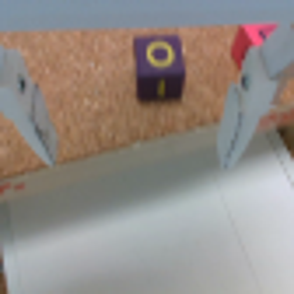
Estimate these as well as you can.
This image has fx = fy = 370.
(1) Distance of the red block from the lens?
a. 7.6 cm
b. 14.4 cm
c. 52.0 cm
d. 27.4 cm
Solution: d
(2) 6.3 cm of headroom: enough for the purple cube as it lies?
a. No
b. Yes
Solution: b
